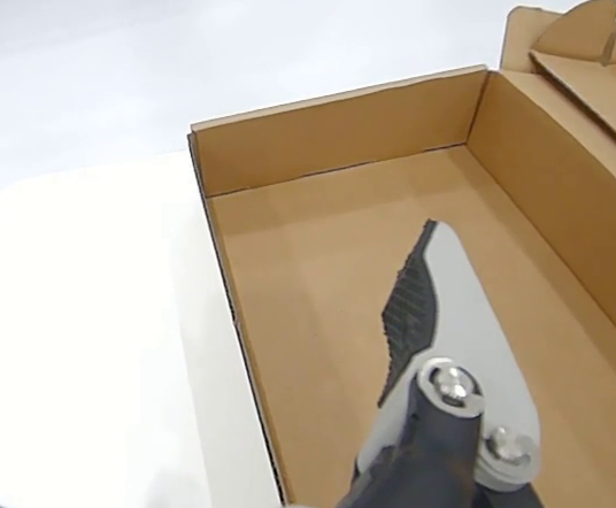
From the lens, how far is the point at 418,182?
0.432 meters

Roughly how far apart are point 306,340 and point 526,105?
0.206m

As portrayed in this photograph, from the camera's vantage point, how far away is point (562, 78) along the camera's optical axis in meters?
0.406

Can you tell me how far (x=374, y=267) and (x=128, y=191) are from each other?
0.187m

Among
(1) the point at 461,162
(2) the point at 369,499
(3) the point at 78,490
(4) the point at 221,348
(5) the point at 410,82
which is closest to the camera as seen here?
(2) the point at 369,499

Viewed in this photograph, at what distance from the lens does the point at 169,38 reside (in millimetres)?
1790

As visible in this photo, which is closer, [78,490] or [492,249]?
[78,490]

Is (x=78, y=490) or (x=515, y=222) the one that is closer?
(x=78, y=490)

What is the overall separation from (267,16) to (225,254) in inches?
67.19

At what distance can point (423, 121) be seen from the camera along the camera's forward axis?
0.427 metres

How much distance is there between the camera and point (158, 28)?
5.986ft

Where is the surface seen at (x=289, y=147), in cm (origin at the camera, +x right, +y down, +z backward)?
(-1.2, -7.5, -40.4)

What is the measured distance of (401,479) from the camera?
8.2 centimetres

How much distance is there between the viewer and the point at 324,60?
1.722 m

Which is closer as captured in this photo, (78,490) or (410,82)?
(78,490)

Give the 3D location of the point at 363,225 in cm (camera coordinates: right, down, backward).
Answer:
(3.6, -2.0, -40.6)

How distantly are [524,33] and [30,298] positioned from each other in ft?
1.277

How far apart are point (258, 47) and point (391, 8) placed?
0.466 m

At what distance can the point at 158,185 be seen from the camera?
16.73 inches

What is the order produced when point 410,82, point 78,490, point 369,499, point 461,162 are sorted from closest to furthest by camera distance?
point 369,499, point 78,490, point 410,82, point 461,162

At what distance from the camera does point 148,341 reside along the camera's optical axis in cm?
34.2

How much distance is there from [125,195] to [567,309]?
29.2cm

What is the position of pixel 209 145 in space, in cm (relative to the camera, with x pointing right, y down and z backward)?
(-6.4, -7.4, -37.8)
